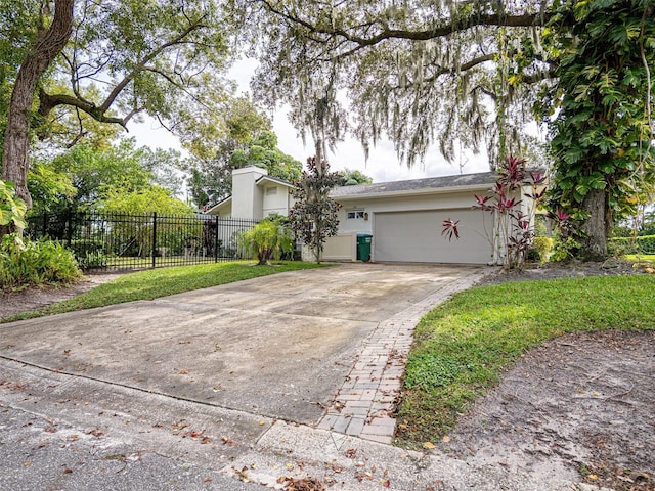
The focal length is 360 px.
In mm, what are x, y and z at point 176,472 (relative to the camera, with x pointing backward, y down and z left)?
(-1827, 1153, 768)

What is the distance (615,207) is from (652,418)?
21.7ft

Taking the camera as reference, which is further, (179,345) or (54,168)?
(54,168)

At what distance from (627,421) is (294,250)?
1218 cm

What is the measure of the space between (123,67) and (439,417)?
11.6 metres

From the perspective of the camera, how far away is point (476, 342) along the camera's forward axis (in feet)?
10.5

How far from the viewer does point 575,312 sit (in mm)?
3826

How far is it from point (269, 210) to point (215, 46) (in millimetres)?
7286

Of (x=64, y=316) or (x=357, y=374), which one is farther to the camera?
(x=64, y=316)

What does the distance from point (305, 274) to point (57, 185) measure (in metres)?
8.32

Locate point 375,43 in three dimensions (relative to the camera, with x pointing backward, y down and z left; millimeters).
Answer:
(-9266, -5213, -1227)

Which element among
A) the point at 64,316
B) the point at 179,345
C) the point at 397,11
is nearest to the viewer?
the point at 179,345

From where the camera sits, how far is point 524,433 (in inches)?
81.5

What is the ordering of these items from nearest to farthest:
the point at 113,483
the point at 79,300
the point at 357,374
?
the point at 113,483 → the point at 357,374 → the point at 79,300

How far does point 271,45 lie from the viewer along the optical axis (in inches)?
357

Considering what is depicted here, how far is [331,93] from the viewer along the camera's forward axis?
9578 mm

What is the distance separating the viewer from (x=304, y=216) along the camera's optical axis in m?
11.8

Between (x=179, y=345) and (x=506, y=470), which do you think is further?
(x=179, y=345)

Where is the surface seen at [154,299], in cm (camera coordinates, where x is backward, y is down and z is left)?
(-621, 93, 300)

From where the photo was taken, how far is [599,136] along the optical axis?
6441mm

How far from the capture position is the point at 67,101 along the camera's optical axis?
408 inches

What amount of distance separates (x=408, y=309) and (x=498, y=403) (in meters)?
2.74

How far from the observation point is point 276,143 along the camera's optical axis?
100.0ft
